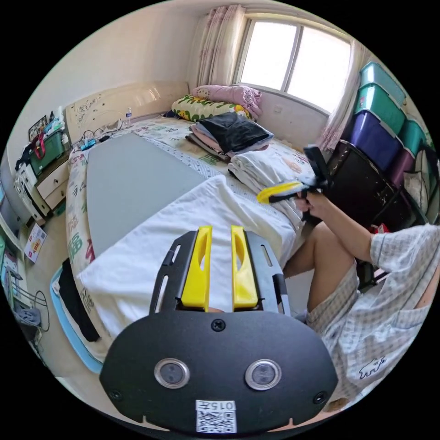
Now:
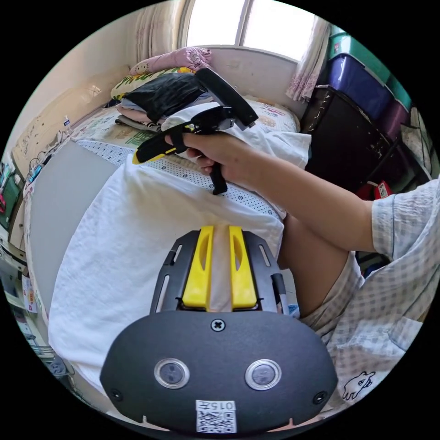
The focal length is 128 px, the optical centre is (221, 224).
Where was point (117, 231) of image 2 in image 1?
[208, 211]
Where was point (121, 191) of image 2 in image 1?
[210, 191]
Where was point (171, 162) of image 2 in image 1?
[236, 184]
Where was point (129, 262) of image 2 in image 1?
[217, 227]
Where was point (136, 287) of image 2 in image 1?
[220, 240]
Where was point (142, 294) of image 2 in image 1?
[223, 244]
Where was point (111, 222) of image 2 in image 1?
[203, 205]
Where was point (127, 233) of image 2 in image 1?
[216, 213]
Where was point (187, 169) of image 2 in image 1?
[246, 191]
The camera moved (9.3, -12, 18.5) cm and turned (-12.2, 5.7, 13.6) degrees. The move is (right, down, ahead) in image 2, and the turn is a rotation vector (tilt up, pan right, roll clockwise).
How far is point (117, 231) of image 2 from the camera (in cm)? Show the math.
Same point in image 1: (208, 211)
Lens distortion: too large to triangulate
Estimated depth: about 18.6 cm
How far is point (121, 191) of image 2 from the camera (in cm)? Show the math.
Same point in image 1: (210, 191)
Lens distortion: too large to triangulate
Estimated depth: about 22.0 cm
